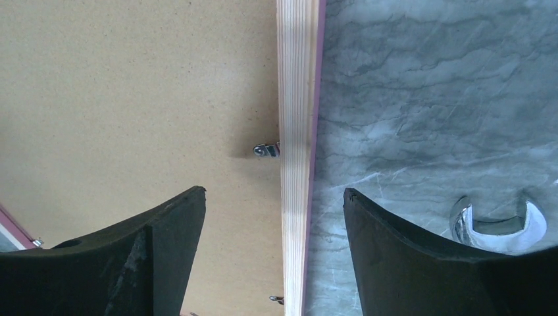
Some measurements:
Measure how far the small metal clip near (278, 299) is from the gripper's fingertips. around 18.7 cm
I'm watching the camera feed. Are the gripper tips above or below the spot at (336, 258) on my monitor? above
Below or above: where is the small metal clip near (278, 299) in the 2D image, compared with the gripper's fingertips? below
